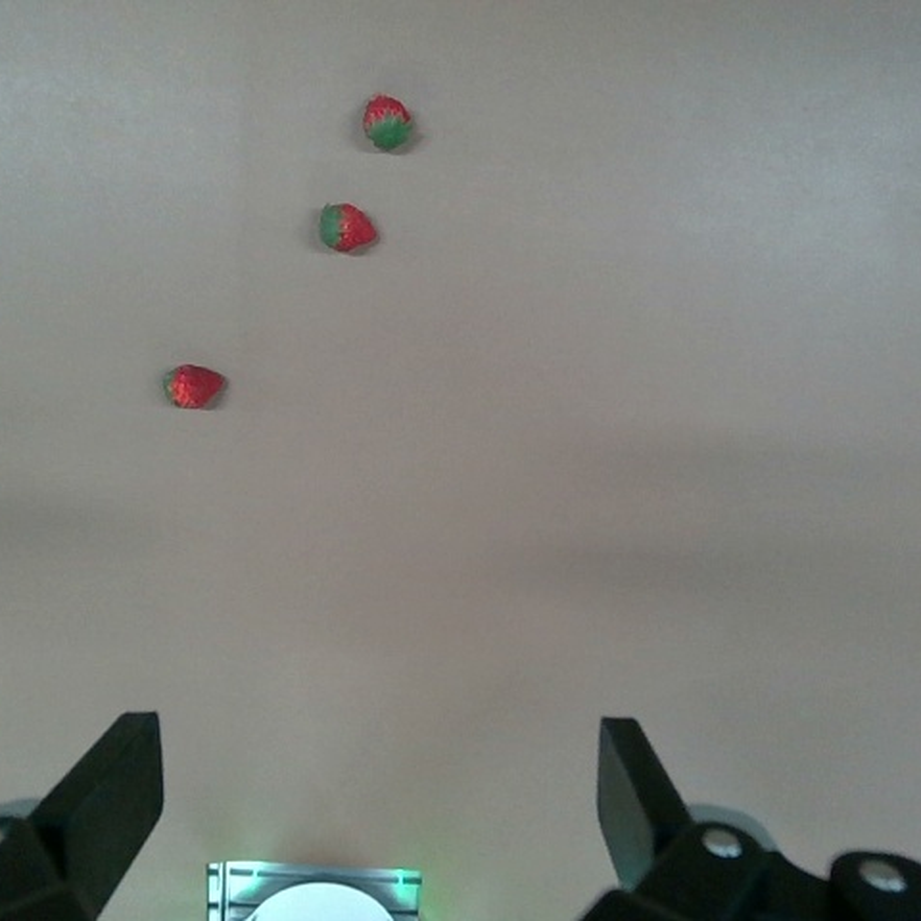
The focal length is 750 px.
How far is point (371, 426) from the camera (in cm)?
56.3
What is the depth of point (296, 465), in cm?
56.9
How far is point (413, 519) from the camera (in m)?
0.584
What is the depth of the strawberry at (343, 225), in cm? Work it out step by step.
Real span ≈ 3.3 cm
Endpoints: (321, 234), (366, 217)
Span in pixels = √((366 - 321)² + (234 - 217)²) = 48 px
Depth = focal length × real span / span in pixels = 750 × 3.3 / 48 = 51.6 cm
